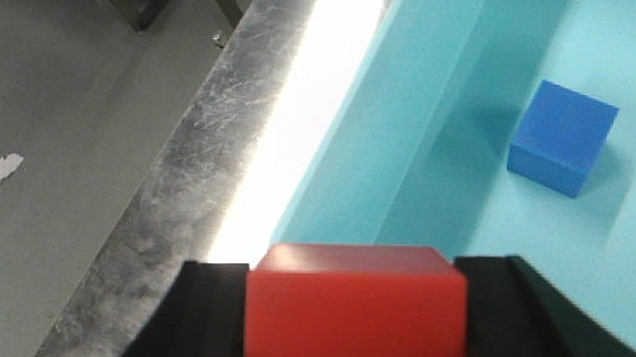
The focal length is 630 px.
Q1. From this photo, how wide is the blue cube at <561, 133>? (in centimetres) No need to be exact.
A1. Looks like 3 centimetres.

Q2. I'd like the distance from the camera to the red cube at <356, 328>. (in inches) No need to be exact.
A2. Somewhere near 4 inches.

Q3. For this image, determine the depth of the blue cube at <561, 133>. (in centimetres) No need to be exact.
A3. The depth is 27 centimetres.

